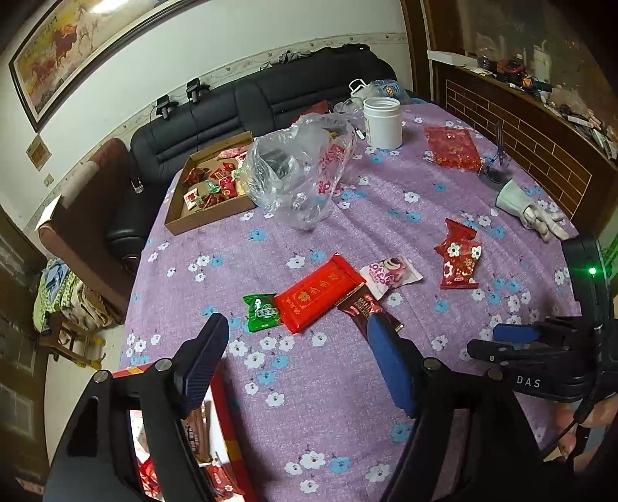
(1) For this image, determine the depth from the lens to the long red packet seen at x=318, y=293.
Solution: Its depth is about 292 mm.
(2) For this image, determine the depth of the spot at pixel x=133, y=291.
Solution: Its depth is about 392 mm.
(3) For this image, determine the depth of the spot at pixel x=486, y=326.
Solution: Its depth is about 215 mm.
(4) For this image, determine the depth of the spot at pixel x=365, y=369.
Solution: Its depth is about 235 mm.
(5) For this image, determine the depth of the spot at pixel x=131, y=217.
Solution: Its depth is about 1116 mm.
